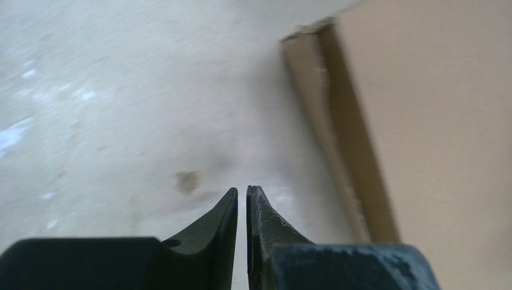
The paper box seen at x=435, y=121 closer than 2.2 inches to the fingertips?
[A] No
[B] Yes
A
